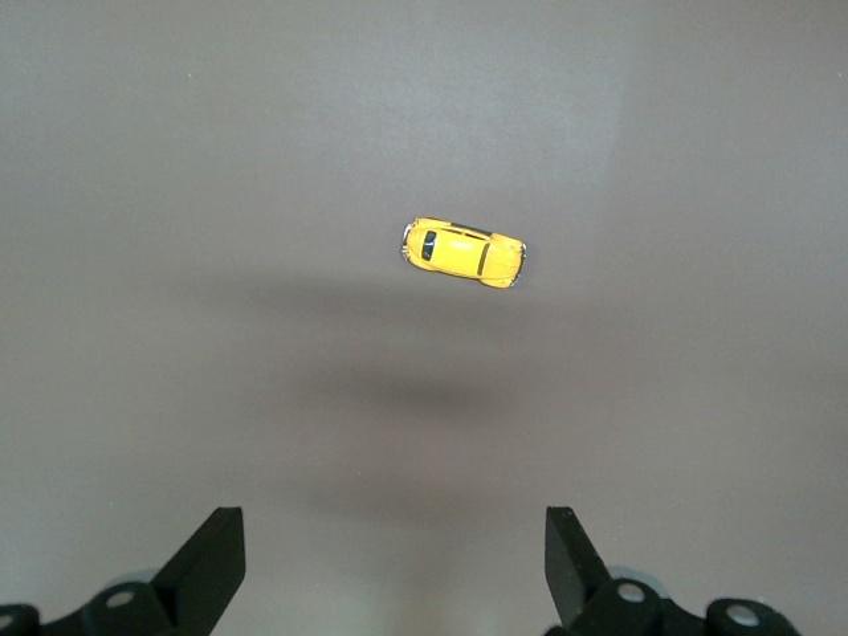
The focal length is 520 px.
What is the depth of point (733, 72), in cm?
44.7
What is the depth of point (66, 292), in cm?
49.5
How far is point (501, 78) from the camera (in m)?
0.448
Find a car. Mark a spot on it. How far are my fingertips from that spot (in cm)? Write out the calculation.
Where the fingertips would meet: pixel (395, 517), depth ≈ 16.4 cm
Car: pixel (463, 253), depth ≈ 45.0 cm
Ahead = object depth - fingertip depth = 45.0 - 16.4 = 28.6 cm
Right of the fingertips ≈ 4.1 cm
Down from the fingertips ≈ -12.4 cm
Total distance = sqrt(ahead^2 + right^2 + down^2) = sqrt(28.6^2 + 4.1^2 + (-12.4)^2) = 31.4 cm
